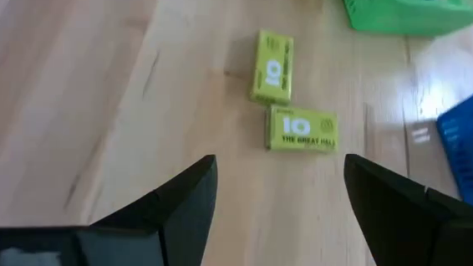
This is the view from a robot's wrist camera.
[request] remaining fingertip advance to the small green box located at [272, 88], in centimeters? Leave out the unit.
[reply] 9.5
